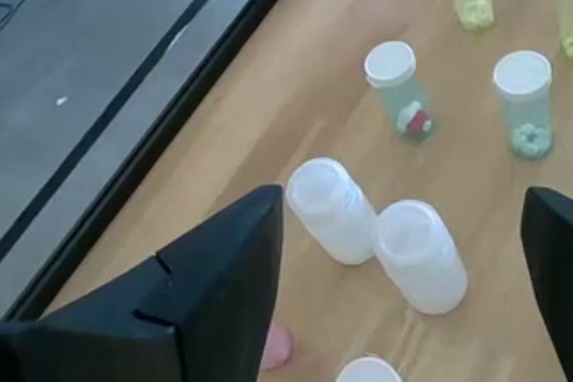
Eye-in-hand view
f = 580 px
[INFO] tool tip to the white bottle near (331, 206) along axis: 5.6 inches.
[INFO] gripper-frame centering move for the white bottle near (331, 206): 0.8 inches to the left, then 2.9 inches down.
